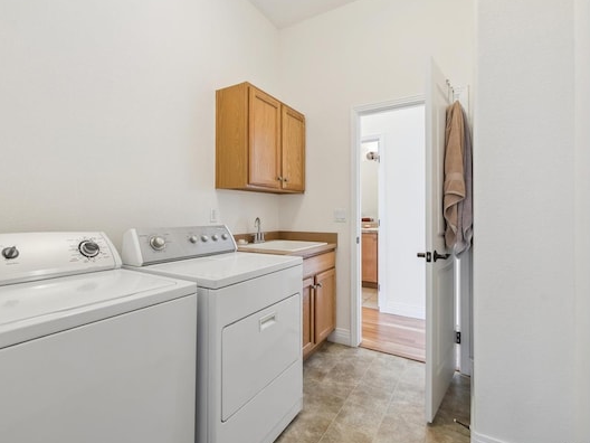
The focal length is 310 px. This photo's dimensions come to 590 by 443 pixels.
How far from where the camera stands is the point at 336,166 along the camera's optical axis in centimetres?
284

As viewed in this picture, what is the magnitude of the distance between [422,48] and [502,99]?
1300 mm

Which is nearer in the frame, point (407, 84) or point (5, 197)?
point (5, 197)

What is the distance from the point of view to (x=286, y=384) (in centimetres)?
161

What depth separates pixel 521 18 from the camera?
143 centimetres

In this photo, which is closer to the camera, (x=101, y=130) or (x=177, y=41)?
(x=101, y=130)

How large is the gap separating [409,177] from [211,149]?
246 centimetres

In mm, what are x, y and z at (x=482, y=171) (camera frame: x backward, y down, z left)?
(-1511, -230, -860)

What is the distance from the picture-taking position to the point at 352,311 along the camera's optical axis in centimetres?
276

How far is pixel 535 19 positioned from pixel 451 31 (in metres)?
1.14

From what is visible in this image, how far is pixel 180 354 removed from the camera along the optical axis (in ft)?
3.46

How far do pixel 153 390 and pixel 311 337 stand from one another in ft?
5.18

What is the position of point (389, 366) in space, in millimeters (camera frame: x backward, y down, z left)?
(-2413, 1096, -705)

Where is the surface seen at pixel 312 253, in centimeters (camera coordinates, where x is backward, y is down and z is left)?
(-238, 24, -12)

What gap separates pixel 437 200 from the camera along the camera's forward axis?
183cm

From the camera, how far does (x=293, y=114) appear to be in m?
2.80

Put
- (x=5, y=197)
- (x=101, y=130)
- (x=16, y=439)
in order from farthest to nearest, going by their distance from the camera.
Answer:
(x=101, y=130)
(x=5, y=197)
(x=16, y=439)

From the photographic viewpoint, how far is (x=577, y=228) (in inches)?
50.3

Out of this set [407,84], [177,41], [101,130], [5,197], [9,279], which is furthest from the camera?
[407,84]

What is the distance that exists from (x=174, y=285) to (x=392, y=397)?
1.63m

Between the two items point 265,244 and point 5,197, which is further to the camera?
point 265,244

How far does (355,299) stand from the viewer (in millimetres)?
2760

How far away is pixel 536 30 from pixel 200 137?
6.14ft
